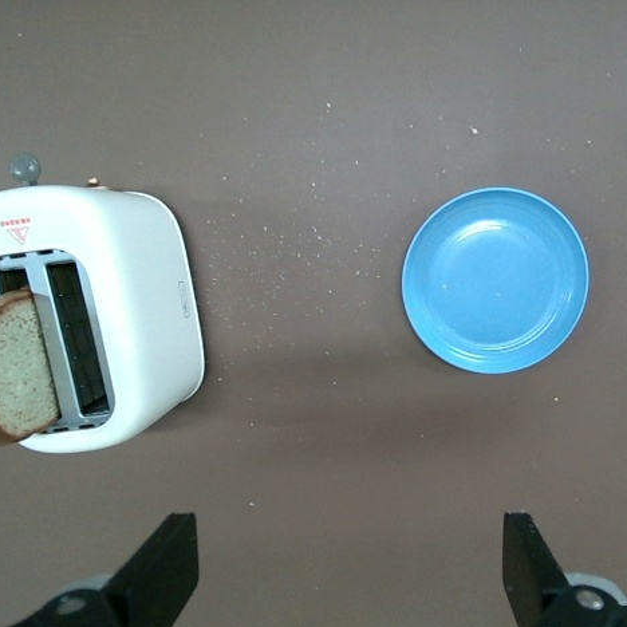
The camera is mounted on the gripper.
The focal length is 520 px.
Would shoving the toaster at (99, 253) leftward bring it closer to the middle of the picture?
[A] yes
[B] no
-> B
Which direction, right or left, is a sideways-moving arm going if it passes over the toaster at (99, 253) before the bread slice at (3, 391)?
[A] left
[B] right
-> A
After a horizontal flip of this photo, the gripper would be on which side of the bread slice at (3, 391): right or left?
[A] left
[B] right
-> A
Sorting by position in the frame with the highest in the image listed first, which of the bread slice at (3, 391) or the toaster at (99, 253) comes first?
[A] the bread slice
[B] the toaster
-> B
